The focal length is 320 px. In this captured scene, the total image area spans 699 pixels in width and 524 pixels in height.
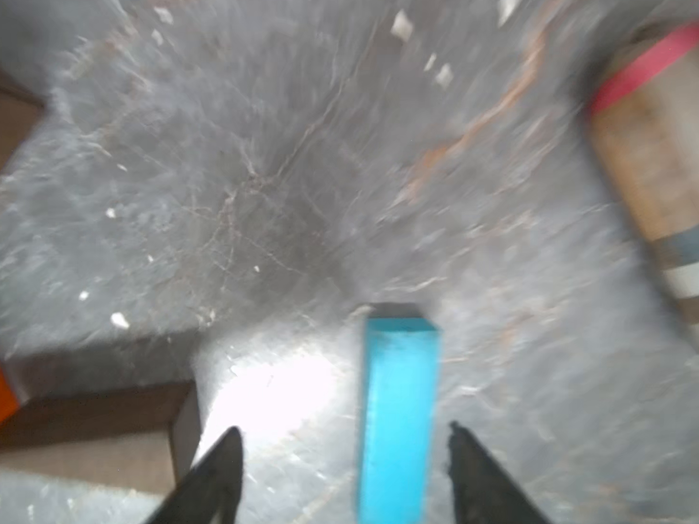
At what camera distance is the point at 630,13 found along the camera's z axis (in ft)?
0.476

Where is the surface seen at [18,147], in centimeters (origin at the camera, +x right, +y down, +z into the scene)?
(-11.3, -3.7, 11.0)

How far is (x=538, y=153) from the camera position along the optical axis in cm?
14.8

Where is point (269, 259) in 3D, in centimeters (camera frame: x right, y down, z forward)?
(-3.3, -0.1, 13.4)

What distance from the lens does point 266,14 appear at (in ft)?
0.394

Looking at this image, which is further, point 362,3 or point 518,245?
point 518,245

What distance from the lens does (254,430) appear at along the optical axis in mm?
144

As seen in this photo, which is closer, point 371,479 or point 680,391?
point 371,479

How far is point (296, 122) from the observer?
0.419ft

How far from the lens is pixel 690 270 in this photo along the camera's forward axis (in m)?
0.143

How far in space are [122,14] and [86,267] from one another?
0.086 metres

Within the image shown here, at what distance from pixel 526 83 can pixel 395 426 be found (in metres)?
0.152

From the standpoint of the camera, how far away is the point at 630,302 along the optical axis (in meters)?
0.170

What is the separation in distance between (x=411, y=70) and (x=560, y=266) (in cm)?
11.3

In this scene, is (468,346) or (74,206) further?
(468,346)

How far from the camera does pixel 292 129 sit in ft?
0.419

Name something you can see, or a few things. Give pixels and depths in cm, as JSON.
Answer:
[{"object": "table", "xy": [257, 169], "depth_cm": 12.8}, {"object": "loose blue bar", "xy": [396, 417], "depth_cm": 13.8}]
